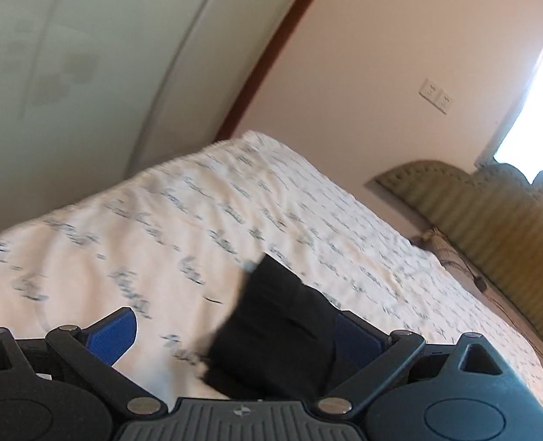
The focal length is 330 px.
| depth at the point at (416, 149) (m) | 1.476 |
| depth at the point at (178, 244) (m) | 0.286 |
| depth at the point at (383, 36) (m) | 1.339 |
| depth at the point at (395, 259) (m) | 0.645 |
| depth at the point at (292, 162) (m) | 0.732 |
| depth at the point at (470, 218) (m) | 1.453 |
